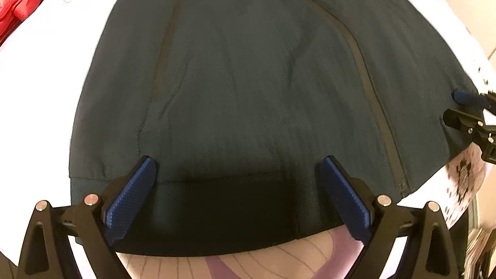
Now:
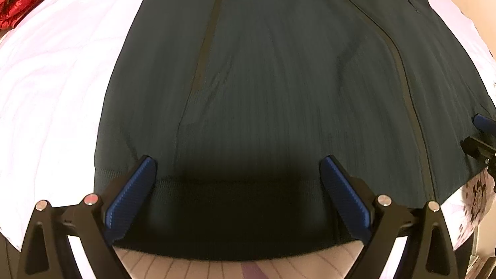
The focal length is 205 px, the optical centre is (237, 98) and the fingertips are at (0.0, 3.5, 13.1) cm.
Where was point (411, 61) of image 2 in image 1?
[370, 48]
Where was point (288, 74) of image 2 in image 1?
[238, 74]
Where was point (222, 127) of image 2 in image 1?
[177, 130]
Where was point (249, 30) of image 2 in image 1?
[201, 37]
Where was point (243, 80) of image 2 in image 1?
[195, 85]
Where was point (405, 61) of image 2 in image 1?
[363, 48]
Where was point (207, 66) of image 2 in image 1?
[164, 75]
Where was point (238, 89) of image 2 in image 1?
[190, 94]
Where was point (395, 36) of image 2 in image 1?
[352, 25]
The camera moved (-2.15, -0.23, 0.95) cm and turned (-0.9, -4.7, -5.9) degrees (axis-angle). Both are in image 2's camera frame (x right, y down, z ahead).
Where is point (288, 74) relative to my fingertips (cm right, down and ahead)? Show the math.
In image 1: (238, 74)
Lens distortion: small
With the camera's turn undone = (238, 74) rotated by (0.9, 4.7, 5.9) degrees = (257, 72)
Disparity in x = 257 − 288 = -31 px
Pixels from centre = 257 − 237 = 20 px
Depth = (focal length × move right − pixels from centre × move ahead) / disparity = (205 × (-2.15) − 20 × 0.95) / (-31) = (-440.75 − 19) / (-31) = -459.75 / (-31) = 14.8 cm
Right of the camera = (x − centre x) × depth / focal length = (288 − 237) × 14.8 / 205 = 3.7 cm
Down from the camera = (y − centre y) × depth / focal length = (74 − 98) × 14.8 / 205 = -1.7 cm
Offset = (right, down, depth) − fingertips = (3.7, -1.7, 14.8) − (0.0, 3.5, 13.1) = (3.7, -5.2, 1.7) cm
Between the fingers? no
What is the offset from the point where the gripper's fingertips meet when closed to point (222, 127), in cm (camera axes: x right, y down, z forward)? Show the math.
In image 1: (177, 130)
Lens distortion: too large to triangulate
Depth by eye ≈ 12.2 cm
Right of the camera = (x − centre x) × depth / focal length = (222 − 237) × 12.2 / 205 = -0.9 cm
Down from the camera = (y − centre y) × depth / focal length = (127 − 98) × 12.2 / 205 = 1.7 cm
Offset = (right, down, depth) − fingertips = (-0.9, 1.7, 12.2) − (0.0, 3.5, 13.1) = (-0.9, -1.8, -0.9) cm
Between the fingers? no
